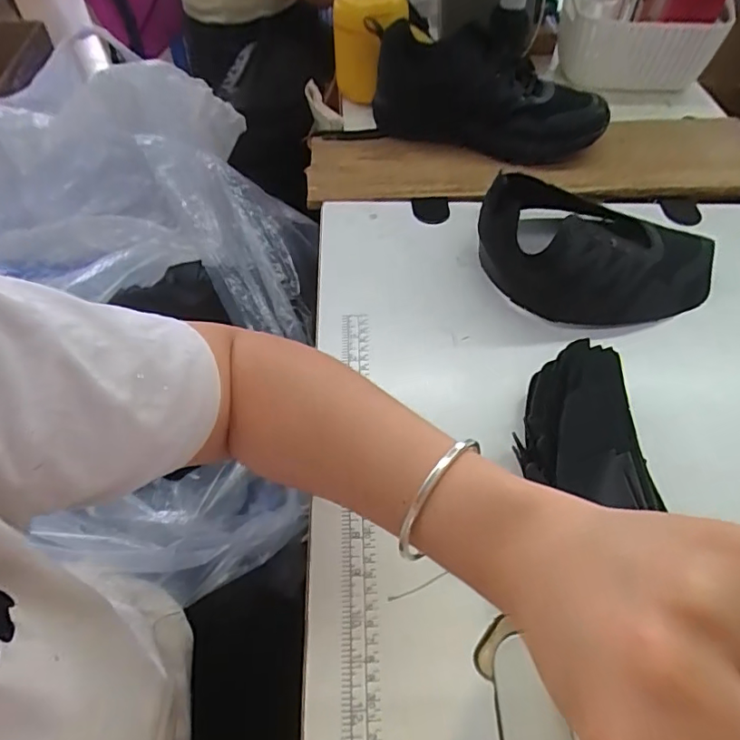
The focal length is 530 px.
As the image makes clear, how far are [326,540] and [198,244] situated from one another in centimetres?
36.8

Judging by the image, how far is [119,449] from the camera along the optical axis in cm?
24.0

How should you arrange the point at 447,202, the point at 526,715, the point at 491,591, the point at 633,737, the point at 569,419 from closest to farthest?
the point at 633,737 < the point at 491,591 < the point at 526,715 < the point at 569,419 < the point at 447,202

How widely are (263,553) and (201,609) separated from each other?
12.6 cm

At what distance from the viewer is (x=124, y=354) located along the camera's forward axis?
0.807ft

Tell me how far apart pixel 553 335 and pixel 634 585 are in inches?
13.50

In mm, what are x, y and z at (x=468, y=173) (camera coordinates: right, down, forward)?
(105, -210, 569)

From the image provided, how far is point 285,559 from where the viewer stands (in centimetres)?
68.3

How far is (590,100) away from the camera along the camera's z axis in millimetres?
572

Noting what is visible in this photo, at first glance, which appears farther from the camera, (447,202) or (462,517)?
(447,202)

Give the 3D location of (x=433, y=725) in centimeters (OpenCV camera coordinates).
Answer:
(3.7, 20.5, 30.6)

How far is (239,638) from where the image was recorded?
0.539 meters

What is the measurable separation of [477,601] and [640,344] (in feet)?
0.922

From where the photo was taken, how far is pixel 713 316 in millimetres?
494

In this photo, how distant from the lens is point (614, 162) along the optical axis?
588mm

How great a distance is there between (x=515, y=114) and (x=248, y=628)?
2.038 feet

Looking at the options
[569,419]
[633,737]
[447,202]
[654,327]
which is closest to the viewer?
[633,737]

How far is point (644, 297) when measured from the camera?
47.0 cm

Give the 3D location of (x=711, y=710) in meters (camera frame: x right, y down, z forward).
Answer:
(0.078, 0.078, 0.122)

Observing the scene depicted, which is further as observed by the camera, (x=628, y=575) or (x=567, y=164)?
(x=567, y=164)

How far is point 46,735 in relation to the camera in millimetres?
203

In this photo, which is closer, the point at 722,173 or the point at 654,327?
the point at 654,327

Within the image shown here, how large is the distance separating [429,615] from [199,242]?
1.440ft
